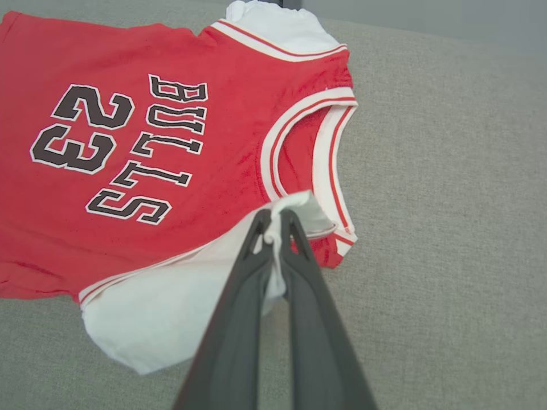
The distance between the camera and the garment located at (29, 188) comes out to 9.5 inches.
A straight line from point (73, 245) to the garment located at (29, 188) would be 2.8 inches long.
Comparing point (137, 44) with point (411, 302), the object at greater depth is point (137, 44).
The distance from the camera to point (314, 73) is 10.5 inches.
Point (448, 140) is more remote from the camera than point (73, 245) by 1.4 inches.
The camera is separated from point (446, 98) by 11.0 inches.
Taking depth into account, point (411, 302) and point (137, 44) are 14.4 inches apart.
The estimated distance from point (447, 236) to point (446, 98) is 5.9 inches.
